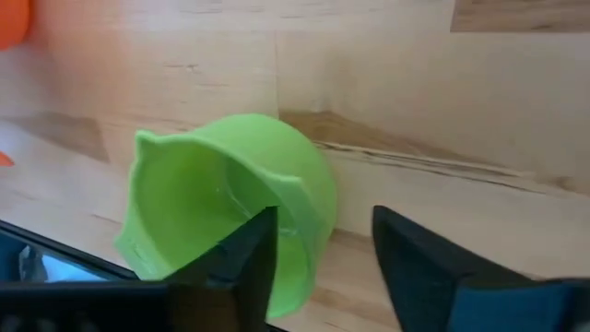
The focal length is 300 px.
Prompt: What's the left-right and up-down distance between where the gripper is pointing and the green cup? Answer in millimeters.
Response: Left 46mm, then up 3mm

